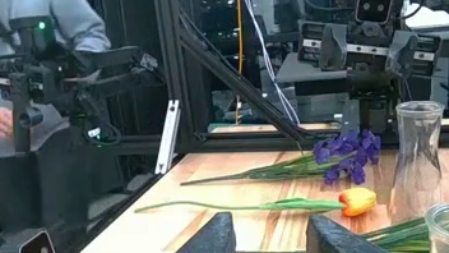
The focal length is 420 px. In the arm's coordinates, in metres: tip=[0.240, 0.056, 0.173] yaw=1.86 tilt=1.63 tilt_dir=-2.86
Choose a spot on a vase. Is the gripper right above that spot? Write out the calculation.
Vase: at (417, 174)
Where the gripper would land: below the picture
Error right in the picture ~ 0.183 m
Error up in the picture ~ 0.347 m
Picture right, in the arm's axes = (cos(yaw), sin(yaw)) = (cos(1.86), sin(1.86)) = (-0.285, 0.958)
Picture up, in the arm's axes = (-sin(yaw), cos(yaw)) = (-0.958, -0.285)
Move = error right * picture right + error up * picture up = 0.183 * (-0.285, 0.958) + 0.347 * (-0.958, -0.285) = (-0.385, 0.076) m
Target = tip + move = (0.240, 0.056) + (-0.385, 0.076) = (-0.145, 0.132) m
Distance to move = sqrt((-0.385)**2 + 0.076**2) = 0.392 m
Lined up (within 0.02 m)? 0.392 >= 0.02, so no
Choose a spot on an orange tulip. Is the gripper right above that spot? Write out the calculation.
Orange tulip: at (359, 197)
Where the gripper would land: below the picture
Error right in the picture ~ 0.116 m
Error up in the picture ~ 0.352 m
Picture right, in the arm's axes = (cos(yaw), sin(yaw)) = (cos(1.86), sin(1.86)) = (-0.285, 0.958)
Picture up, in the arm's axes = (-sin(yaw), cos(yaw)) = (-0.958, -0.285)
Move = error right * picture right + error up * picture up = 0.116 * (-0.285, 0.958) + 0.352 * (-0.958, -0.285) = (-0.370, 0.011) m
Target = tip + move = (0.240, 0.056) + (-0.370, 0.011) = (-0.130, 0.067) m
Distance to move = sqrt((-0.370)**2 + 0.011**2) = 0.370 m
Lined up (within 0.02 m)? 0.370 >= 0.02, so no
